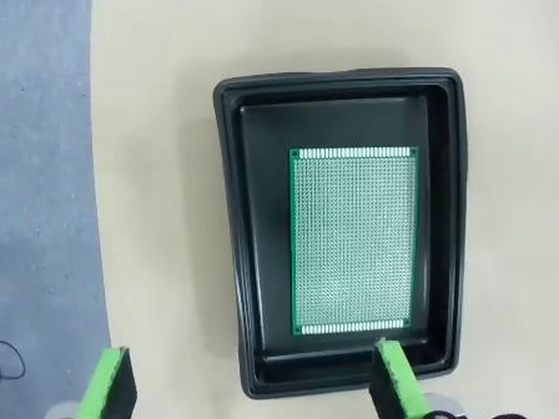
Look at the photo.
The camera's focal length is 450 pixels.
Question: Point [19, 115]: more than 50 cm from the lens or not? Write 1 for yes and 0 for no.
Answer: 1

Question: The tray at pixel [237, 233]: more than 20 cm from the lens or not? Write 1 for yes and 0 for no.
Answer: 1

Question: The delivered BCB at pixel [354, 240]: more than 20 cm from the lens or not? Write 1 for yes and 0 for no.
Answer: 1

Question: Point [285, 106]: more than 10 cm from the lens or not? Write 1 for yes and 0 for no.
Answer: 1

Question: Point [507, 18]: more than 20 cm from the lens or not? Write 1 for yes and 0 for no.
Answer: 1

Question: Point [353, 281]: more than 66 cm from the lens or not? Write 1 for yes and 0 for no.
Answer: 0

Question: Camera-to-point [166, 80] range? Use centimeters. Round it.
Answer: 25 cm

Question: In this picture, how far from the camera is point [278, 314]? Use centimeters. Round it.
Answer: 28 cm

